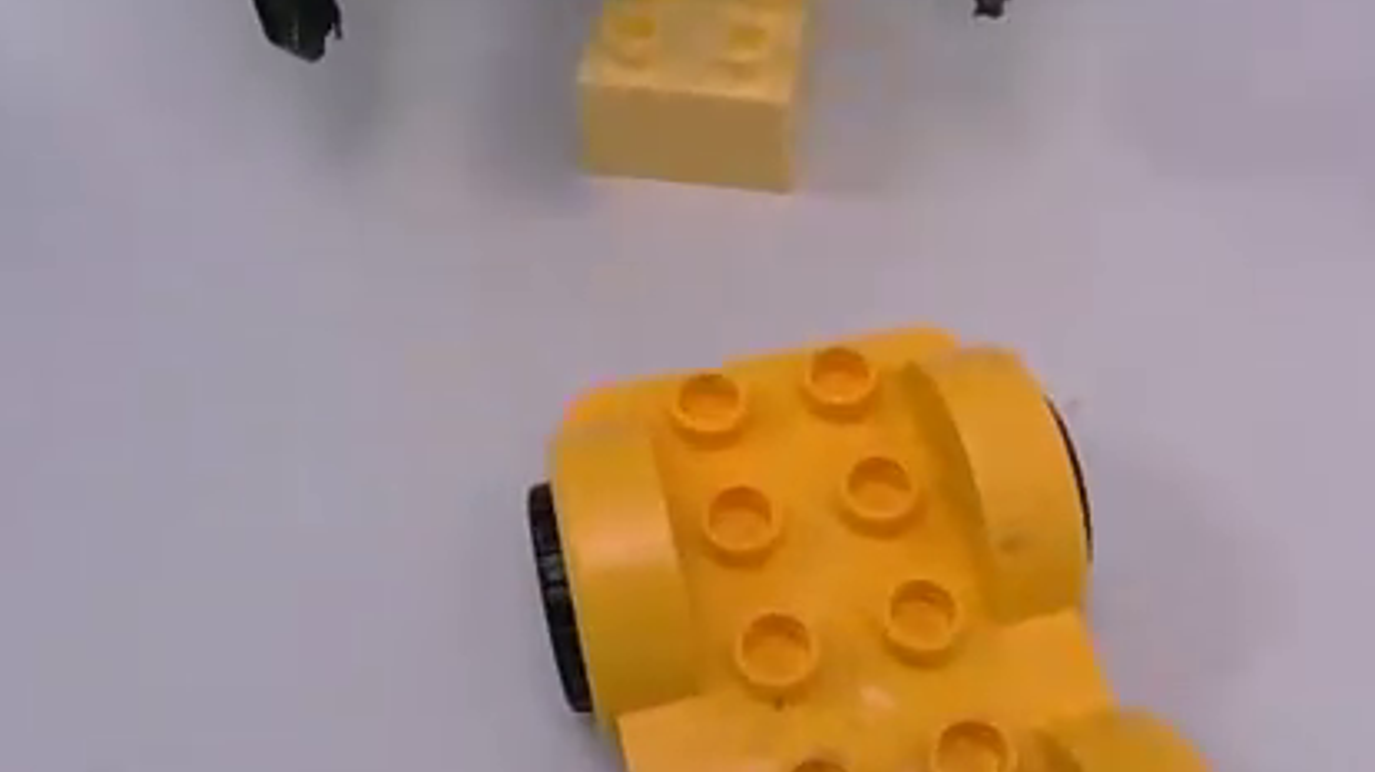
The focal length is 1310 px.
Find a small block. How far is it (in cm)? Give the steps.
Pixel: (700, 67)
Edge pixels: (583, 51), (804, 73)
Apparent size = sqrt((804 - 583)^2 + (73 - 51)^2) = 222 px
True size ≈ 3.3 cm
Depth = focal length * true size / apparent size = 1310 * 3.3 / 222 = 19.5 cm
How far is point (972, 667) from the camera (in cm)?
13.8
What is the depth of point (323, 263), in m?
0.196
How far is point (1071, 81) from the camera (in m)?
0.221
